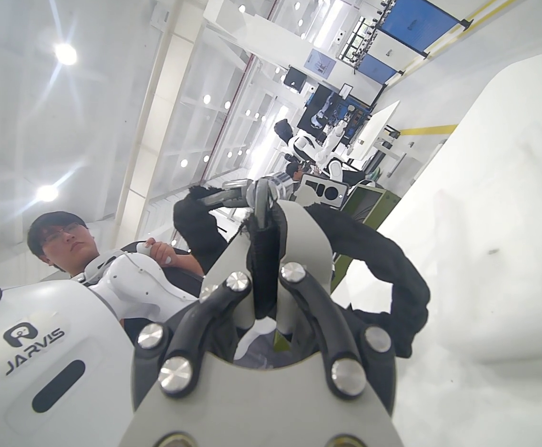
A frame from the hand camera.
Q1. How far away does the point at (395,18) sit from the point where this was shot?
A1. ~11.6 ft.

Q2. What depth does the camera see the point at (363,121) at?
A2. ~13.7 ft.

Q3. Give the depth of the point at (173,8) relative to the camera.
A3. ~10.3 ft.

